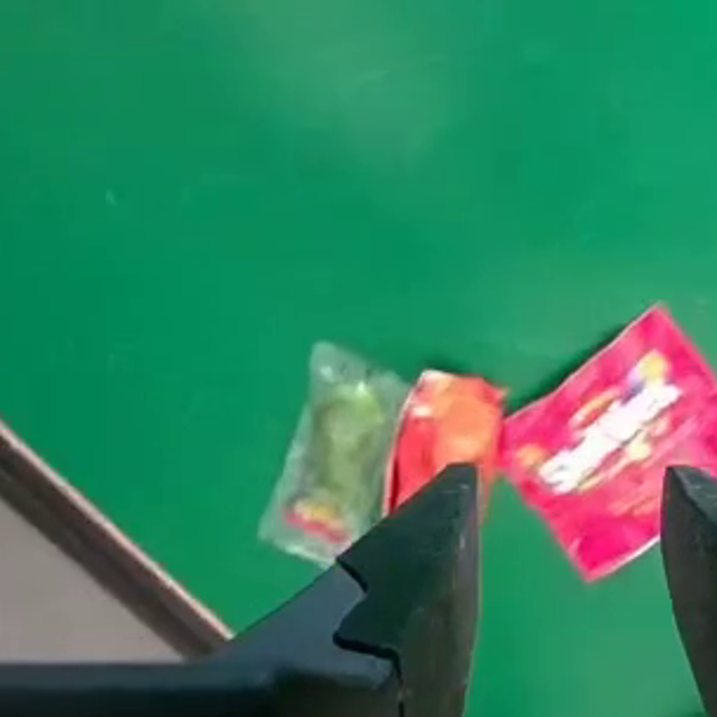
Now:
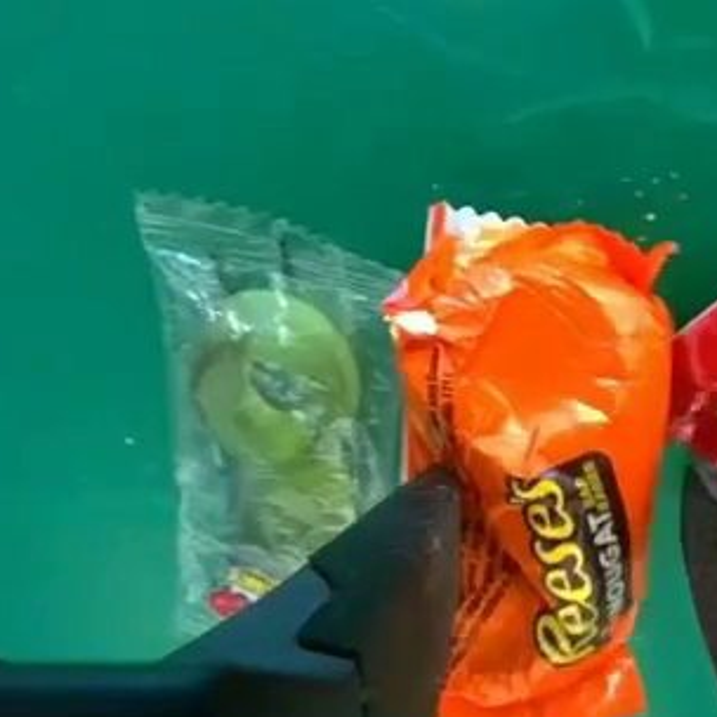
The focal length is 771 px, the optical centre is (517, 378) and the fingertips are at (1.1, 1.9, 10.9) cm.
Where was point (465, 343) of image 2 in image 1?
[437, 420]
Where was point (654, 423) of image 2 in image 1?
[493, 451]
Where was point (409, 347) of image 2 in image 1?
[416, 419]
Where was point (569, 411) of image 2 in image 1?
[466, 445]
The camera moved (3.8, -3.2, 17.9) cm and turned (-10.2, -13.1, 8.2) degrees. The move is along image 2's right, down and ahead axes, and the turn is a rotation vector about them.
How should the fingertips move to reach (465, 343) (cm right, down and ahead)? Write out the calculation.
Match in image 1: (437, 420)
Lens distortion: small
Without the rotation = (437, 420) rotated by (10.2, 13.1, -8.2) degrees = (611, 280)
Shift in x = 611 - 465 = 146 px
Pixels from centre = 611 - 517 = 94 px
Depth = (focal length × move right - pixels from centre × move ahead) / shift = (771 × 3.8 - 94 × 17.9) / 146 = (2929.8 - 1682.6) / 146 = 1247.2 / 146 = 8.5 cm
Right of the camera = (x - centre x) × depth / focal length = (465 - 517) × 8.5 / 771 = -0.6 cm
Down from the camera = (y - centre y) × depth / focal length = (343 - 378) × 8.5 / 771 = -0.4 cm
Offset = (right, down, depth) - fingertips = (-0.6, -0.4, 8.5) - (1.1, 1.9, 10.9) = (-1.7, -2.3, -2.4) cm
If I closed now, would that point be between the fingertips? no
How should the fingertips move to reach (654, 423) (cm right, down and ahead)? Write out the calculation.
Match in image 1: (493, 451)
Lens distortion: small
Without the rotation = (493, 451) rotated by (10.2, 13.1, -8.2) degrees = (672, 303)
Shift in y = 303 - 423 = -120 px
Pixels from centre = 303 - 378 = -75 px
Depth = (focal length × move down - pixels from centre × move ahead) / shift = (771 × (-3.2) - (-75) × 17.9) / (-120) = (-2467.2 - (-1342.5)) / (-120) = -1124.7 / (-120) = 9.4 cm
Right of the camera = (x - centre x) × depth / focal length = (654 - 517) × 9.4 / 771 = 1.7 cm
Down from the camera = (y - centre y) × depth / focal length = (423 - 378) × 9.4 / 771 = 0.5 cm
Offset = (right, down, depth) - fingertips = (1.7, 0.5, 9.4) - (1.1, 1.9, 10.9) = (0.6, -1.4, -1.5) cm
If I closed now, would that point be between the fingertips? maybe
